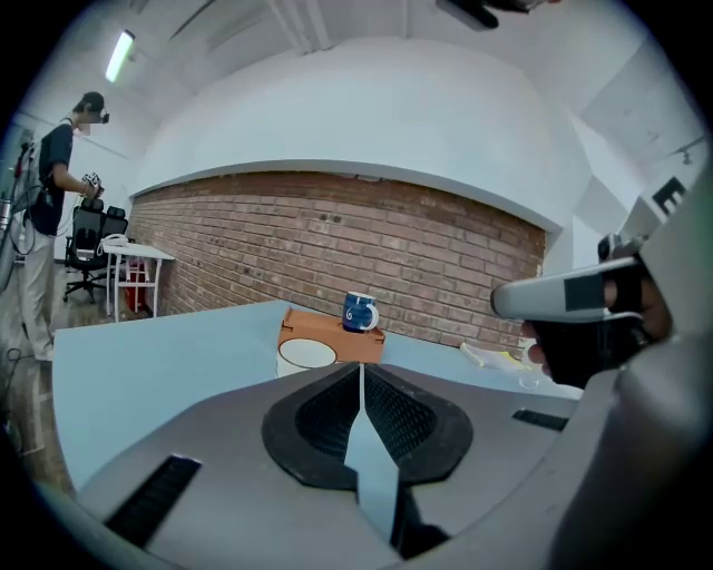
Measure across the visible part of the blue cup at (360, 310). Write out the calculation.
Real size ~ 9.1 cm
Edges: (360, 293), (360, 332)
Size in pixels = 332 - 293 = 39 px
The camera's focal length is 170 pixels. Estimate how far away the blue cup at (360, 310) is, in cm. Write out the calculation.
Depth = focal length * real size / size in pixels = 170 * 9.1 / 39 = 39.7 cm
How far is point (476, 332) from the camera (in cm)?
64.4
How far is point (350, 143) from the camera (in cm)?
59.7
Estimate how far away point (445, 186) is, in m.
0.594
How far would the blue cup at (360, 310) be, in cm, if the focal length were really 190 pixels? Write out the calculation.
Depth = focal length * real size / size in pixels = 190 * 9.1 / 39 = 44.3 cm
